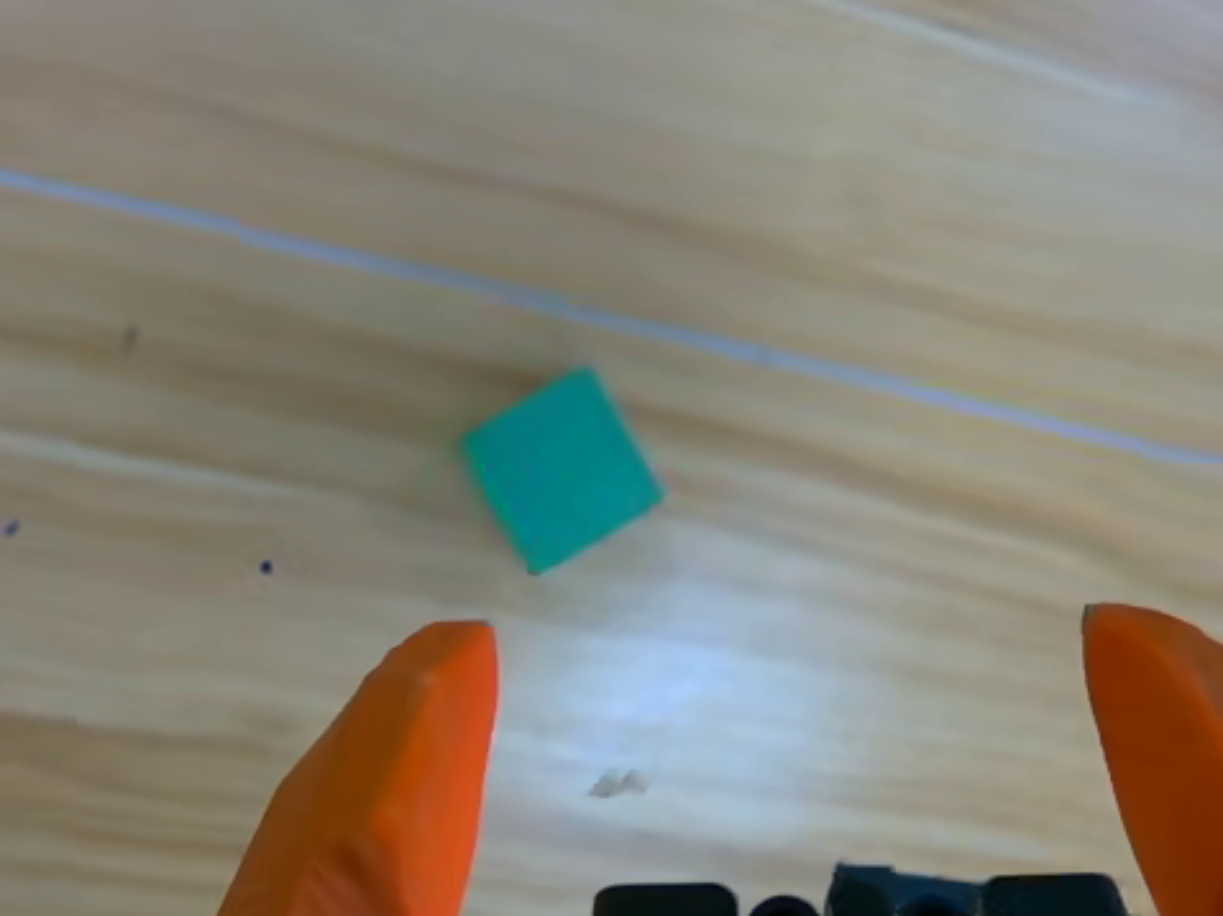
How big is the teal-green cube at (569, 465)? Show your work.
True span ≈ 4.0 cm
Endpoints: (492, 511), (629, 430)
Span in the image = √((629 - 492)² + (511 - 430)²) = 159 px
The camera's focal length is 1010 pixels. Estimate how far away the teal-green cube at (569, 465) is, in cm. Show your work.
Distance = focal length × true span / span in the image = 1010 × 4.0 / 159 = 25.4 cm
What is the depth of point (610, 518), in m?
0.260
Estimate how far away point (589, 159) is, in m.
0.282
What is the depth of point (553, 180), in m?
0.282
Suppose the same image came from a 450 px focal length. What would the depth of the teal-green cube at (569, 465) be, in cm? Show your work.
Distance = focal length × true span / span in the image = 450 × 4.0 / 159 = 11.3 cm
